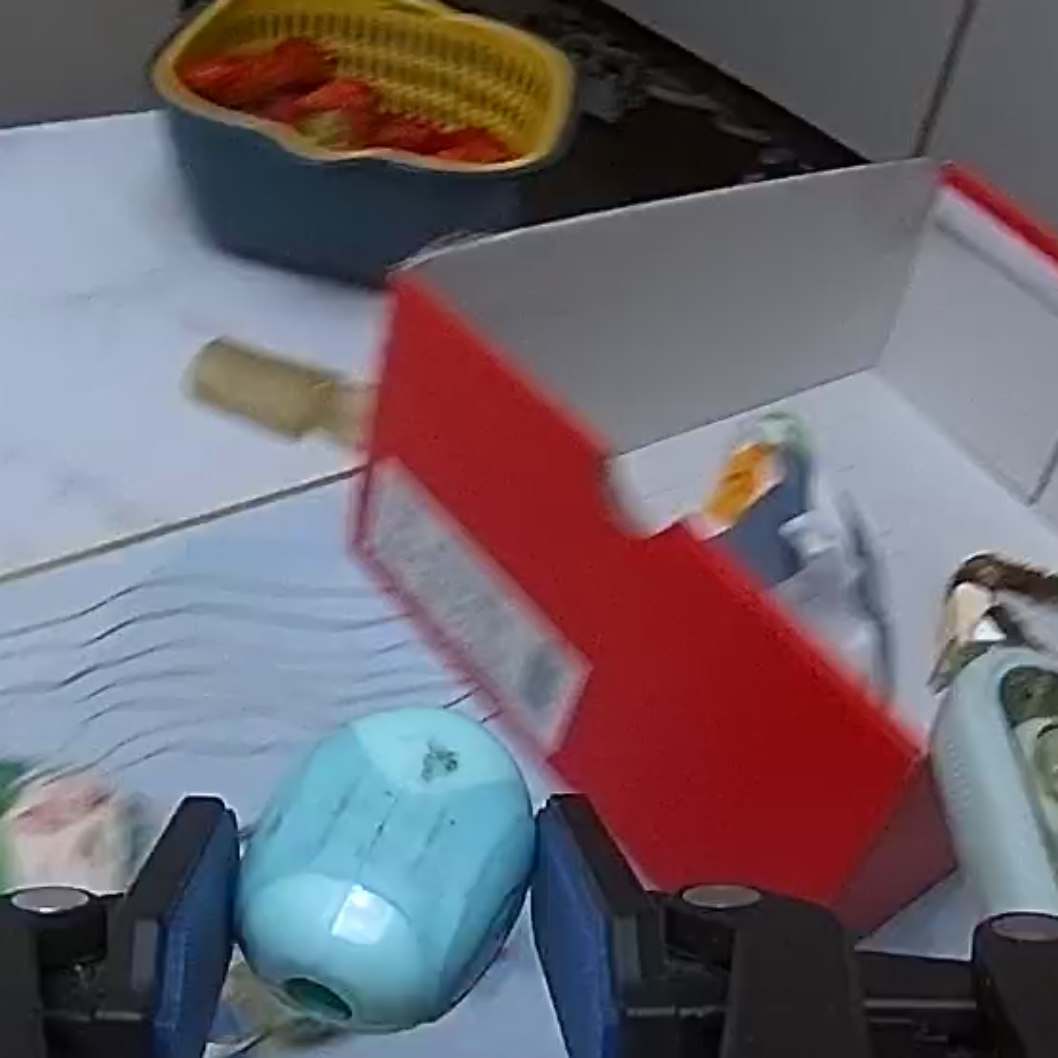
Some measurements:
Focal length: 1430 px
the small turquoise egg-shaped sharpener grasp width: 2.8 cm
